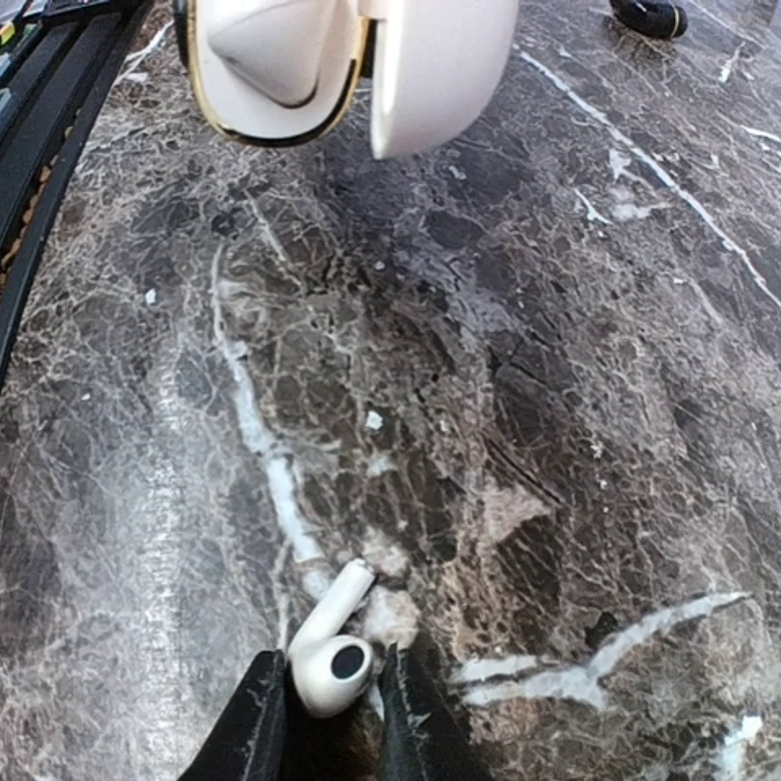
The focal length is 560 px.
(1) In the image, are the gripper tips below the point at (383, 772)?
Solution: No.
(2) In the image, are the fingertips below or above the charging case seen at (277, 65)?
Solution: In the image, the fingertips are below the charging case seen at (277, 65).
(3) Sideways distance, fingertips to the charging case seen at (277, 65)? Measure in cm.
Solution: Roughly 0.7 cm to the left for the charging case.
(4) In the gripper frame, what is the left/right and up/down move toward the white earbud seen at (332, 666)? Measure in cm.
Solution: 0.0 cm to the left and 0.6 cm up, roughly.
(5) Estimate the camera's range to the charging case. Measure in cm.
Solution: Its depth is about 5.7 cm.
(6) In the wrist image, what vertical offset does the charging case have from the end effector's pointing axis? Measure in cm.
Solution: Move 9.7 cm up.
